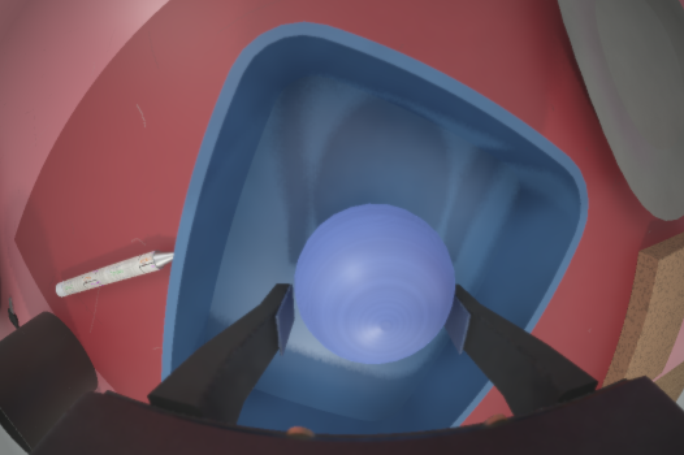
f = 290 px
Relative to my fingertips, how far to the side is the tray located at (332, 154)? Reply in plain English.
About 15 mm left.
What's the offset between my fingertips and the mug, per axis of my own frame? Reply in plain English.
Go 217 mm left, 66 mm down and 14 mm back.
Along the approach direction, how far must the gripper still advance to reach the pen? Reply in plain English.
Something like 9 mm.
